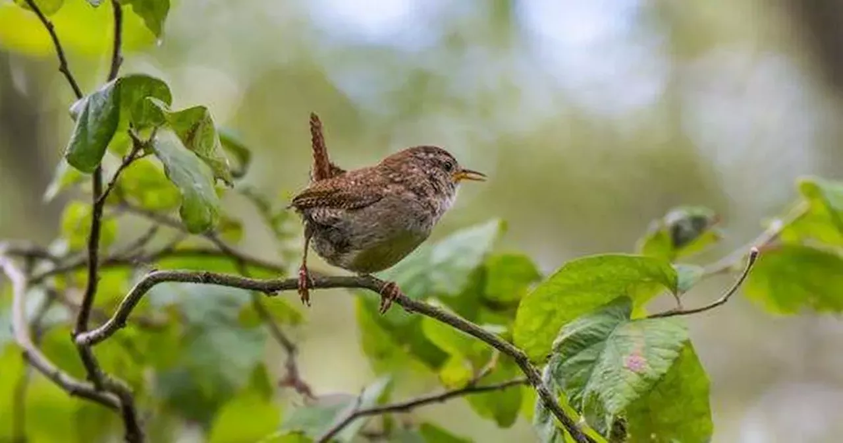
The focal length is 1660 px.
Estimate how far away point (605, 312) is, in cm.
62.6
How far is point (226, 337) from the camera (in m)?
0.849
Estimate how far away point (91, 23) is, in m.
0.876
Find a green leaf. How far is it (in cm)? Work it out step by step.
Pixel: (586, 295)
Edge pixels: (515, 327), (667, 262)
Apparent size = sqrt((667 - 515)^2 + (327 - 262)^2) = 165 px
Physical size ≈ 6.3 cm
Depth = focal length * physical size / apparent size = 1660 * 6.3 / 165 = 63.4 cm
